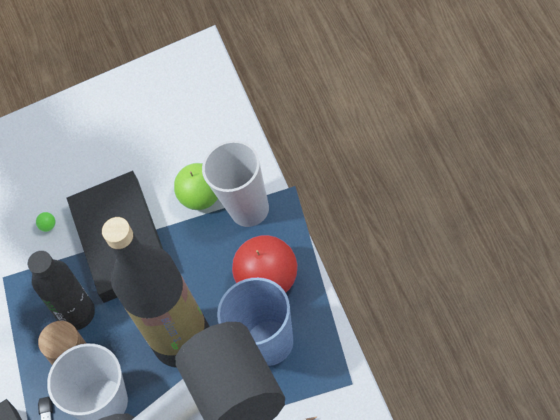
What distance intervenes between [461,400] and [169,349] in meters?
0.91

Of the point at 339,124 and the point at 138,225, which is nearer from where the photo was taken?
the point at 138,225

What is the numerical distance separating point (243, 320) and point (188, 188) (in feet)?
0.63

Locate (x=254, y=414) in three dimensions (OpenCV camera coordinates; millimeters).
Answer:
(-24, 192, 1532)

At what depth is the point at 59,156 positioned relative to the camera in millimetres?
2188

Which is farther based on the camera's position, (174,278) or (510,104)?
(510,104)

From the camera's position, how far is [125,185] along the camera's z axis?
83.18 inches

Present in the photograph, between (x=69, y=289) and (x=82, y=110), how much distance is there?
0.33m

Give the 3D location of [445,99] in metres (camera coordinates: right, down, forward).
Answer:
(0.306, -0.204, 3.017)

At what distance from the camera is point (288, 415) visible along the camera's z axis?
1953 mm

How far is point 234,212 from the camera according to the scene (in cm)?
204.1

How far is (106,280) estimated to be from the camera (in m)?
2.05

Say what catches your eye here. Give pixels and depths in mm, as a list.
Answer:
- cup (260, 316): 1999 mm

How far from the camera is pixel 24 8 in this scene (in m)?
3.30

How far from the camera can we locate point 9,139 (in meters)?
2.22

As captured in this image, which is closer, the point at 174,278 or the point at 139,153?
the point at 174,278

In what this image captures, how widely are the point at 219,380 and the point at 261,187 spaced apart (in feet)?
1.78

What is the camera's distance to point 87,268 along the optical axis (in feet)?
6.88
